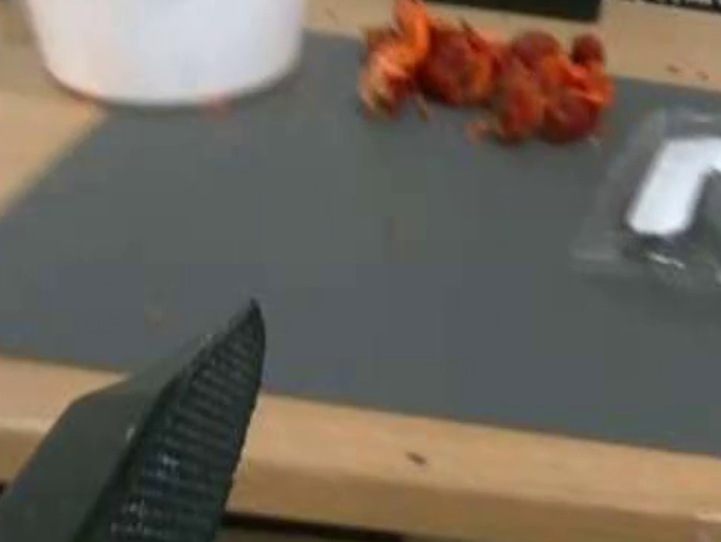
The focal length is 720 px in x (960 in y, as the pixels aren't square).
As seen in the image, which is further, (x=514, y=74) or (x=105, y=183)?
(x=514, y=74)

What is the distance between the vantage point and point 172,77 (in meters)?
0.521

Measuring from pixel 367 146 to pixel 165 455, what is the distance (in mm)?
417

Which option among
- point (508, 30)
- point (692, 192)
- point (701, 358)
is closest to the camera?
point (701, 358)

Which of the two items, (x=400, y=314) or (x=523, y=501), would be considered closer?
(x=523, y=501)

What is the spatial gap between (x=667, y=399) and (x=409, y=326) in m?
0.127

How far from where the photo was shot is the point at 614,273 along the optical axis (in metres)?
0.392

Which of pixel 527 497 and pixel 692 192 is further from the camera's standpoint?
pixel 692 192

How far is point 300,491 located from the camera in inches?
11.78

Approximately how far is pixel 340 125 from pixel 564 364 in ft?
0.808

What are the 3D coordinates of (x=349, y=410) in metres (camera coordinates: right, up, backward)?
(-0.003, -0.045, -0.317)

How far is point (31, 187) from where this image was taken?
45.1cm

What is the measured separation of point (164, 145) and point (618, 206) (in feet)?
0.972

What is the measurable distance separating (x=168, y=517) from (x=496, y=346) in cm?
26.7

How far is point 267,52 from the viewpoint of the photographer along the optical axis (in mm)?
550

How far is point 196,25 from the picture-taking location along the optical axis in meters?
0.505

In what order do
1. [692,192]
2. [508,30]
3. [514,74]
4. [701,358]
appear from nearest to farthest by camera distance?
1. [701,358]
2. [692,192]
3. [514,74]
4. [508,30]

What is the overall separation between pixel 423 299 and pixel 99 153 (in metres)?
0.232

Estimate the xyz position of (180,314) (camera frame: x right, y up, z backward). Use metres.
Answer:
(-0.083, -0.015, -0.365)

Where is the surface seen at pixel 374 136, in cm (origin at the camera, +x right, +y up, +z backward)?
(1.2, 7.2, -51.4)

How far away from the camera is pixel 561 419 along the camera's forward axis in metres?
0.310

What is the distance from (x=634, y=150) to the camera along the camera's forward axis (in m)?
0.487

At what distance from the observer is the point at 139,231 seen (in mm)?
419
